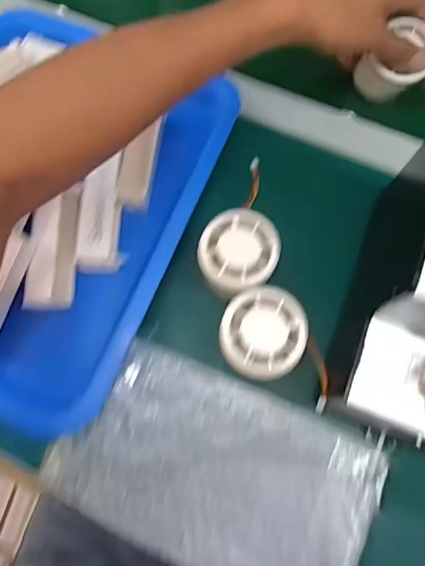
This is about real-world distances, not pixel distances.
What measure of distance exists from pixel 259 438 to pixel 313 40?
30.1 centimetres

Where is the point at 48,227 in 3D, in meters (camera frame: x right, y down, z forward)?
(-0.130, -0.045, 0.356)

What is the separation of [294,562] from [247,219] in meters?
0.235

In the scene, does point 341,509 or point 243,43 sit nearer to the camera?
point 243,43

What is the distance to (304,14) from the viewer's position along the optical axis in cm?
31.4

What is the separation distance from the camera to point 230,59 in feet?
1.012

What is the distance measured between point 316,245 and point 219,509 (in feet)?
0.773

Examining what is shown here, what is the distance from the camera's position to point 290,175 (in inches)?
16.60

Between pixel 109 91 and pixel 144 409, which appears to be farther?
pixel 144 409

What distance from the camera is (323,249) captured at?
435 millimetres

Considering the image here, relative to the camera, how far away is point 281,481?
344mm

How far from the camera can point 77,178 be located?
0.282m

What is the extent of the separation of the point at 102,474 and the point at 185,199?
214mm

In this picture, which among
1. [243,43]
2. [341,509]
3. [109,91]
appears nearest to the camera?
[109,91]

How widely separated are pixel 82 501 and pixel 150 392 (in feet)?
0.279

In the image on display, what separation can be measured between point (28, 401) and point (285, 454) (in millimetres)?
193

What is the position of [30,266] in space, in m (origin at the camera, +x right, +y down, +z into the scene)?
(-0.143, -0.014, 0.355)

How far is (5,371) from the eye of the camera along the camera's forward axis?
0.346 m

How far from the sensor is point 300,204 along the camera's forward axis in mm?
428

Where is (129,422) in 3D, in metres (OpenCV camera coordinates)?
(-0.062, 0.102, 0.349)

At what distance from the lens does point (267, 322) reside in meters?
0.317

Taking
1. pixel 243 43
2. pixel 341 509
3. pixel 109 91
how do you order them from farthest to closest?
pixel 341 509 → pixel 243 43 → pixel 109 91
